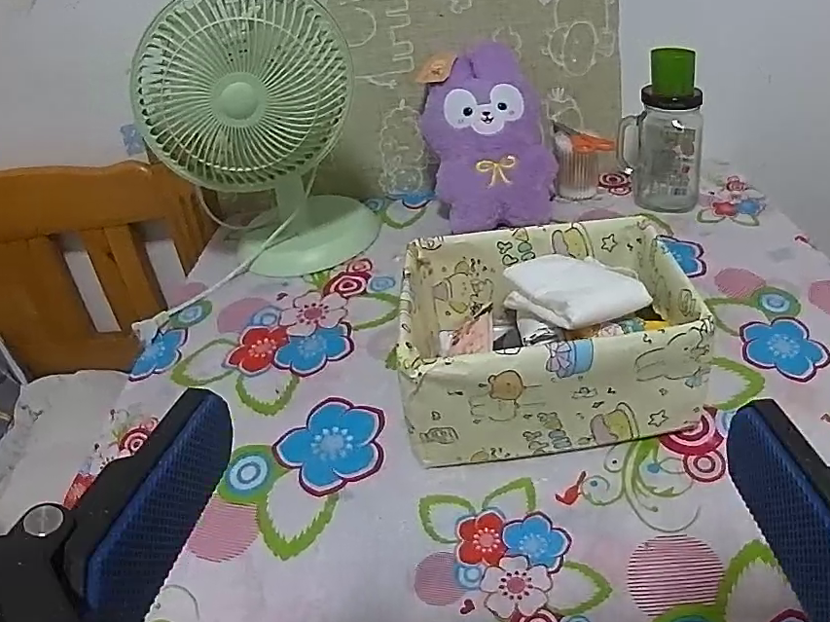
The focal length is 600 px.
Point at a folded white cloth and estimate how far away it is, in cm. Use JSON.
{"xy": [576, 292], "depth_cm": 39.7}
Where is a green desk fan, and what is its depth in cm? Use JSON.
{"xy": [244, 107], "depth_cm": 50.5}
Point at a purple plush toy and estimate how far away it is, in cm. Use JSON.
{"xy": [492, 136], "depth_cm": 66.4}
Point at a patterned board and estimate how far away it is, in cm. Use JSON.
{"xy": [489, 10], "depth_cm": 70.9}
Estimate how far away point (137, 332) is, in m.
0.530
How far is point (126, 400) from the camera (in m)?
0.458
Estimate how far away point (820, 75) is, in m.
0.769
